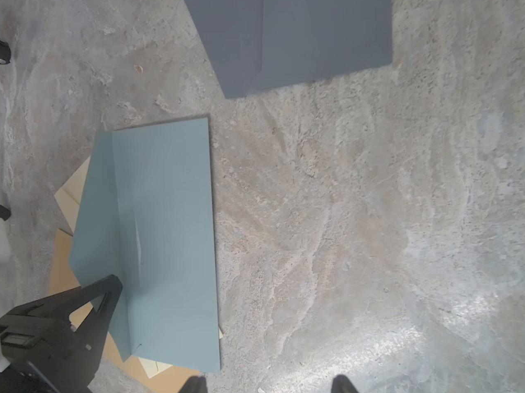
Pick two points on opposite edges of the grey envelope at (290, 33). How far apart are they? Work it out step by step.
True size: about 15.5 cm
Edges: (198, 33), (392, 33)
Apparent size = 392 - 198 = 194 px
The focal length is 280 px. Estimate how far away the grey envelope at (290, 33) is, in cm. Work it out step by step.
Distance from the camera = focal length * true size / apparent size = 280 * 15.5 / 194 = 22.4 cm
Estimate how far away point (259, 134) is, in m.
0.230
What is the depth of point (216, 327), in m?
0.264
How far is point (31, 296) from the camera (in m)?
0.358
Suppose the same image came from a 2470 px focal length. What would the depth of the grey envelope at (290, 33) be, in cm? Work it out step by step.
Distance from the camera = focal length * true size / apparent size = 2470 * 15.5 / 194 = 197.3 cm
